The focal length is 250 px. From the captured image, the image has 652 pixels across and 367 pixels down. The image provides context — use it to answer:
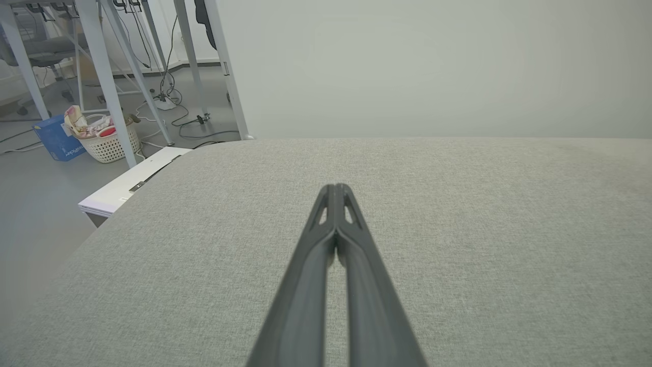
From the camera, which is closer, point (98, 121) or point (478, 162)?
point (478, 162)

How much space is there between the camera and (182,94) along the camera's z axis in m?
2.052

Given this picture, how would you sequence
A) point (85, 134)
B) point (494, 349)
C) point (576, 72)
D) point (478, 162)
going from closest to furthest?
point (494, 349), point (478, 162), point (576, 72), point (85, 134)

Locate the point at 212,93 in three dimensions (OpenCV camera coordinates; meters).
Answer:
(-0.946, -0.677, 2.053)

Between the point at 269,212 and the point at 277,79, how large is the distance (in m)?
0.463

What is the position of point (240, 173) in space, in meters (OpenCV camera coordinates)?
(-0.131, -0.002, 0.383)

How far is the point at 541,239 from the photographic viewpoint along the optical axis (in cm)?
24.3

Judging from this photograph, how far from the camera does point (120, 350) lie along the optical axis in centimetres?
19.2

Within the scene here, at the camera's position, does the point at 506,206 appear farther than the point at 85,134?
No

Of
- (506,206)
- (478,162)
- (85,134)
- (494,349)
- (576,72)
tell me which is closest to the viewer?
(494,349)

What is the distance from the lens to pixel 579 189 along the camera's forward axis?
0.299 meters

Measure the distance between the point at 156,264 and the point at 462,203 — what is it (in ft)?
1.138

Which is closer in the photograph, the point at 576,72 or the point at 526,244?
the point at 526,244

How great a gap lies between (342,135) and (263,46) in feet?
1.013

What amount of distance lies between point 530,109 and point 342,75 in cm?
47.6

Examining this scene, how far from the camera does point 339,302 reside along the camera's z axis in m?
0.210

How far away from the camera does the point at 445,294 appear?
0.686ft

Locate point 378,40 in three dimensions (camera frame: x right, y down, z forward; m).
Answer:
(0.120, -0.308, 0.565)

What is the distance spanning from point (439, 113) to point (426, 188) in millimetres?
406

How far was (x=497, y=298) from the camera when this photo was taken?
0.203 metres

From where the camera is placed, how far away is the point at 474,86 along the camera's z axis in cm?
59.1

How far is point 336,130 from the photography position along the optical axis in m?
0.716

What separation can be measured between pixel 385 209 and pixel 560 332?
176 millimetres
